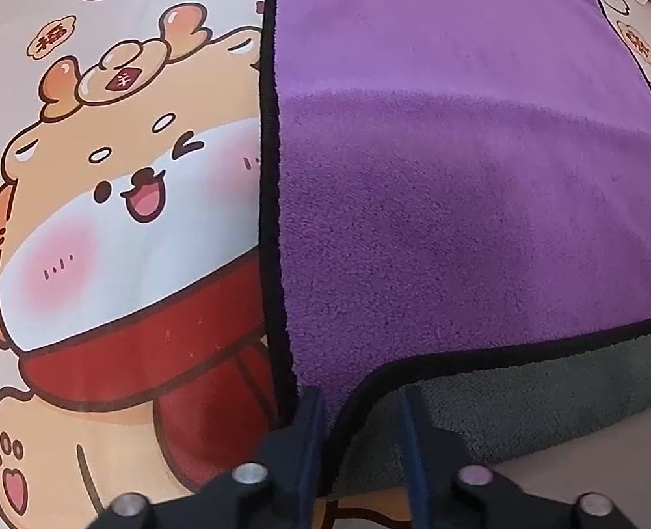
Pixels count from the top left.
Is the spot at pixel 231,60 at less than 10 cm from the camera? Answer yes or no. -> no
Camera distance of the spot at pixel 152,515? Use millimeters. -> 61
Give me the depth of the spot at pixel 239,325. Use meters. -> 0.141
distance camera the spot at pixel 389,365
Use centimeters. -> 12.8
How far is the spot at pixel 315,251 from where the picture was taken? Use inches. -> 5.8
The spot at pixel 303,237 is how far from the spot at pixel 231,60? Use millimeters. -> 104
